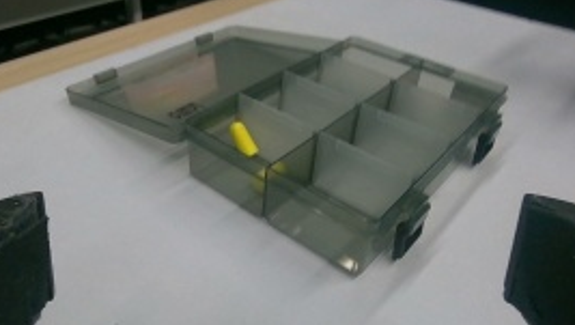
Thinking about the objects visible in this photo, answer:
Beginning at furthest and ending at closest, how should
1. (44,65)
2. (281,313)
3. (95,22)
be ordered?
1. (95,22)
2. (44,65)
3. (281,313)

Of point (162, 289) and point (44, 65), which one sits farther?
point (44, 65)

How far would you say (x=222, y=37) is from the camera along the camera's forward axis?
47.5cm

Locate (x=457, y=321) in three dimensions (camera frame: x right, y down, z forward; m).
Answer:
(0.083, 0.079, 0.237)

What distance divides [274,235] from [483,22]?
44.5 centimetres

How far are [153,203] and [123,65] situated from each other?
198mm

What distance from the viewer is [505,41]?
1.771 feet

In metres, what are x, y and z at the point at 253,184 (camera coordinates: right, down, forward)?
(-0.020, 0.013, 0.268)

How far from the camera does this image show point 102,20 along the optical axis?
2.09 m

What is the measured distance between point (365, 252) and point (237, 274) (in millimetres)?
66

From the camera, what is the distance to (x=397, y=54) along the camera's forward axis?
0.39 metres

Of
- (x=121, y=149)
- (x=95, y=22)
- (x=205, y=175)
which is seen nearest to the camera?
(x=205, y=175)

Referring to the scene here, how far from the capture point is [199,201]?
0.933 ft

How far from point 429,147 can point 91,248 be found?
0.21 meters

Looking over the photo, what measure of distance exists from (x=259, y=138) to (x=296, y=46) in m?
0.17

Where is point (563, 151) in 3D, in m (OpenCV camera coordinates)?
(0.203, -0.007, 0.371)

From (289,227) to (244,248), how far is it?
0.092 feet

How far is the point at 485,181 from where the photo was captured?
331mm

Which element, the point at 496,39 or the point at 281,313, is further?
the point at 496,39

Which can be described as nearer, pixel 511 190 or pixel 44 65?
pixel 511 190

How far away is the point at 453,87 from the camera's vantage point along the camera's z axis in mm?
372

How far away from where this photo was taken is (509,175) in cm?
34.0

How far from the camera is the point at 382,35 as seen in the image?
525 mm
